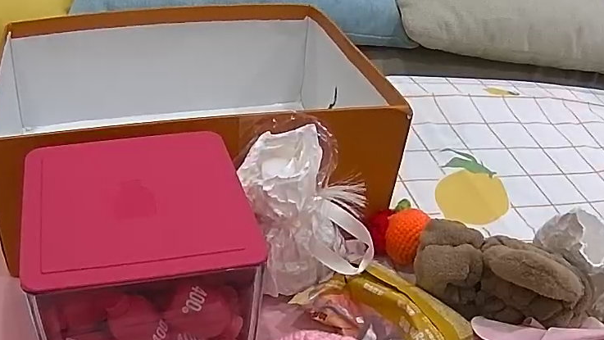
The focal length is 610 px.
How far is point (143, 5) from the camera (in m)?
0.673
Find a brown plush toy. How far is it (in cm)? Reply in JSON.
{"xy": [501, 274], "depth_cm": 36.1}
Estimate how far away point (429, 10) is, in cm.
72.0
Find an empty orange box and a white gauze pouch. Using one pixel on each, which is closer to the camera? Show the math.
Empty orange box: at (194, 73), depth ≈ 57.3 cm
White gauze pouch: at (297, 204), depth ≈ 37.5 cm
Depths: 37.5 < 57.3
Closer to the camera: white gauze pouch
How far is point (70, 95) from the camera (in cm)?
55.5
